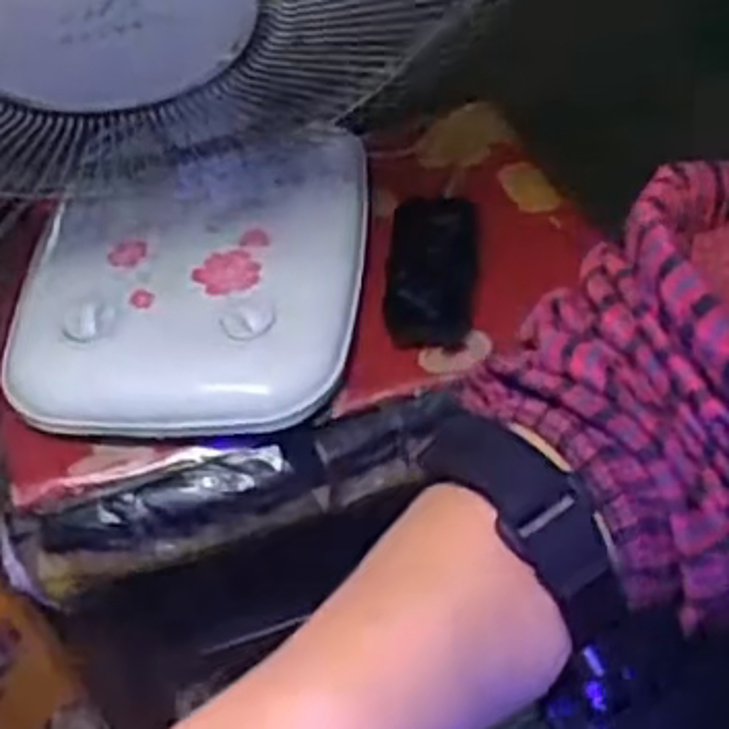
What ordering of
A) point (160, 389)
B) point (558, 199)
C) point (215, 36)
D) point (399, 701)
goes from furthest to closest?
point (558, 199) > point (160, 389) > point (215, 36) > point (399, 701)

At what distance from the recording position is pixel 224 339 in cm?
67.8

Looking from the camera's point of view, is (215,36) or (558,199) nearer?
(215,36)

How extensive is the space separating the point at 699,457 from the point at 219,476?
0.405m

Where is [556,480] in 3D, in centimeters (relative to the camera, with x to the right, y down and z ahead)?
(5.3, 3.2, 32.6)

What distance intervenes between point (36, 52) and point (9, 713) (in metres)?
0.745

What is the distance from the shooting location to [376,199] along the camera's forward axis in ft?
2.643

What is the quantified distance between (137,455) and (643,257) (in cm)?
42.7

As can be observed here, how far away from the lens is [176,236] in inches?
29.22

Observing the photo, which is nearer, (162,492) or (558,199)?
(162,492)

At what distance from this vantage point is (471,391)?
0.372 metres

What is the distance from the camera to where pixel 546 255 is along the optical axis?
75.6 cm

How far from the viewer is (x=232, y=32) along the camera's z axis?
1.581 feet

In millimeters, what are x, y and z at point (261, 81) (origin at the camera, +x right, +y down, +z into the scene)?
(-47, -130, 535)

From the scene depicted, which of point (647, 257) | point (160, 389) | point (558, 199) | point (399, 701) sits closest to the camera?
point (399, 701)

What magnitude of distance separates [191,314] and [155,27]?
247mm

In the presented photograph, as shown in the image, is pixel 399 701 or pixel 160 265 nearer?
pixel 399 701

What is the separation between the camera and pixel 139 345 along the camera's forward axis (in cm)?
67.6

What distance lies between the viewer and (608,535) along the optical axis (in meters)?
0.321

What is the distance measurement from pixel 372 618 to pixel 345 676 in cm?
1.8

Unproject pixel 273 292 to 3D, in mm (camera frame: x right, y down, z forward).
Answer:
(-54, -43, 700)

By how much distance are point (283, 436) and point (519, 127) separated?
28.3cm

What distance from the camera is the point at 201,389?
0.671m
